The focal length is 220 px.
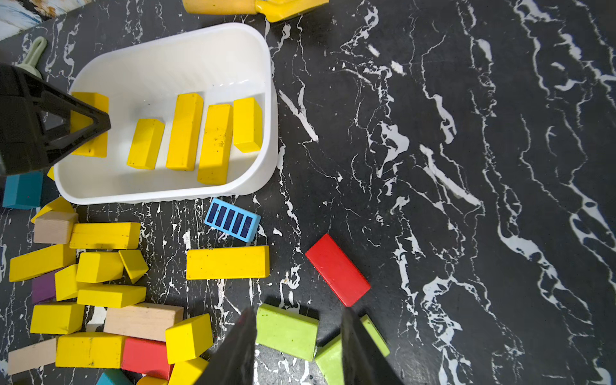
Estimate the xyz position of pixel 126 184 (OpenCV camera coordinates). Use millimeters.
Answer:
(-223, -13, 281)

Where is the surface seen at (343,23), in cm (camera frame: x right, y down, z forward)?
(5.5, -19.8, 26.6)

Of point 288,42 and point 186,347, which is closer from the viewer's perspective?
point 186,347

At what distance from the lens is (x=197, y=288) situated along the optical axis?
9.61 inches

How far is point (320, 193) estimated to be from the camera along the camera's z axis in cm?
23.4

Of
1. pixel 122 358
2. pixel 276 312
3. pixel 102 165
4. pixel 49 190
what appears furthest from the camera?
pixel 49 190

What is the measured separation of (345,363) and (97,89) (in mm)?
361

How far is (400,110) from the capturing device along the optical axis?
23.2cm

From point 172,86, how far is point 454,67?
33.6 cm

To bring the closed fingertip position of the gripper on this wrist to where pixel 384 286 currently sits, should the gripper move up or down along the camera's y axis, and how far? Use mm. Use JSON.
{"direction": "down", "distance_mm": 31}

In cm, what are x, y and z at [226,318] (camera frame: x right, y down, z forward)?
(-7.8, 12.3, 23.1)

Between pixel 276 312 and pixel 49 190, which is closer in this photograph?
pixel 276 312

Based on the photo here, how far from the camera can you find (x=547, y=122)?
0.202 meters

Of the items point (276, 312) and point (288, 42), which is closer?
point (276, 312)

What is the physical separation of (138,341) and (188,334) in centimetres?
7.4

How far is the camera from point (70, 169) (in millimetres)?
238

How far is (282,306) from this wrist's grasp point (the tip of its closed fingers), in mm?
140

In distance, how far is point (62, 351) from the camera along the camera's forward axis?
0.249m

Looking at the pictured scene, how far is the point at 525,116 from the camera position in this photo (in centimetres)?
20.6

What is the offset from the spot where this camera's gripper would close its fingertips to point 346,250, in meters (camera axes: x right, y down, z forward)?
(0.048, 0.002, 0.123)

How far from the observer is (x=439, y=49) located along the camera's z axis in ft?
0.773

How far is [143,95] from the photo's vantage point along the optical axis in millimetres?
293

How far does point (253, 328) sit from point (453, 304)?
190mm

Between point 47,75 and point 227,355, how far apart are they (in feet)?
1.815

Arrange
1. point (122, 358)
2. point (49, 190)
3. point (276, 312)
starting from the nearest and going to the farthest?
point (276, 312) → point (122, 358) → point (49, 190)

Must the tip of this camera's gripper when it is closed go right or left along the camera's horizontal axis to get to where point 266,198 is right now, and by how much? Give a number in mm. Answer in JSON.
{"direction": "left", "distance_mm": 37}

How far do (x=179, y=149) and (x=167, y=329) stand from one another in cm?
18.1
